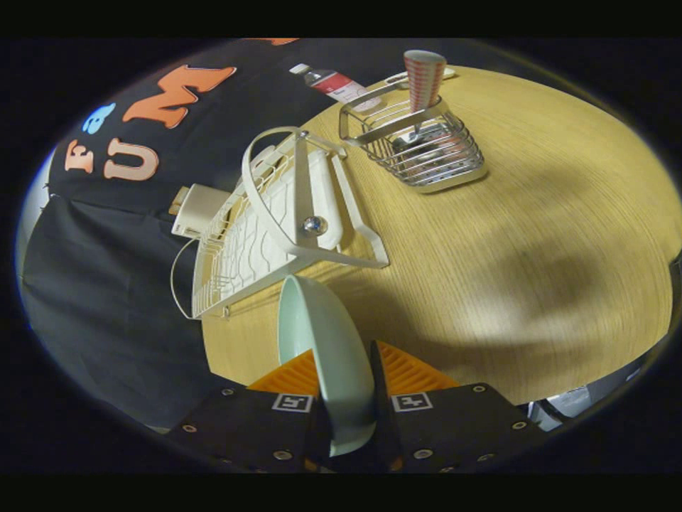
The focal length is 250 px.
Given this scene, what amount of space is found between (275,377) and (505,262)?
0.620ft

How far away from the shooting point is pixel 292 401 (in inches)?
3.02

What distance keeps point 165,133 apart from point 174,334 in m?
0.932

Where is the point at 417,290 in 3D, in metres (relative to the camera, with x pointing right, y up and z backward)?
(0.073, -0.031, -0.220)

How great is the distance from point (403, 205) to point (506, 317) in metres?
0.160

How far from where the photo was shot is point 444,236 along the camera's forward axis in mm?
214

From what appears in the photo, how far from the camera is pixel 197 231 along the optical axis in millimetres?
629

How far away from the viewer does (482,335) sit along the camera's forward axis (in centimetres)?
16.3

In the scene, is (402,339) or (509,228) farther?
(402,339)

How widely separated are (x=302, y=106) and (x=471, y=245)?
0.618 meters

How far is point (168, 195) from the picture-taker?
2.383 ft

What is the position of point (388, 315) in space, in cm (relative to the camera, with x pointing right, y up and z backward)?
(4.8, -5.9, -23.6)

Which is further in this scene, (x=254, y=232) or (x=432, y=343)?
(x=254, y=232)

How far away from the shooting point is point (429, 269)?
0.217m

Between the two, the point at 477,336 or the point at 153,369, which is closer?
the point at 477,336

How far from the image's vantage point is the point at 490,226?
0.589 ft

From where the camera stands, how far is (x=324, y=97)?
0.550m

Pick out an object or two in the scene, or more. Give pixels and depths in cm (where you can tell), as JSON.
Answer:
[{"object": "wooden table", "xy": [524, 284], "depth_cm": 14.6}, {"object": "white dish rack", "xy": [283, 220]}, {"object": "bottle", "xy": [332, 82]}, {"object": "wire basket", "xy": [418, 146]}, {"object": "pale green plate", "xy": [325, 348], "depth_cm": 9.9}]
